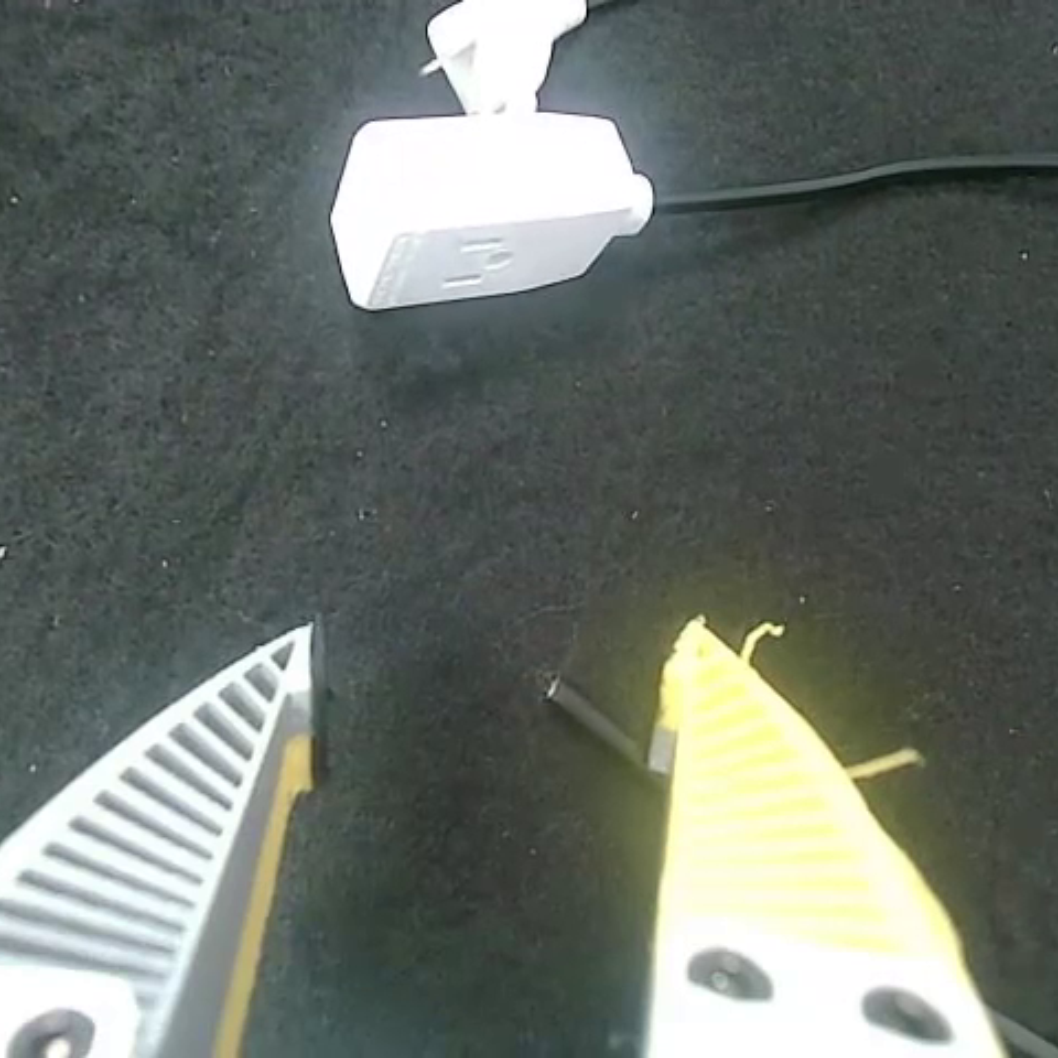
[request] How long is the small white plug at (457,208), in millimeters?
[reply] Approximately 58 millimeters
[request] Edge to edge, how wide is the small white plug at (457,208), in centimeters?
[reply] Approximately 3.3 centimeters
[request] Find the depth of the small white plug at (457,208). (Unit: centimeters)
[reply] Approximately 17.0 centimeters
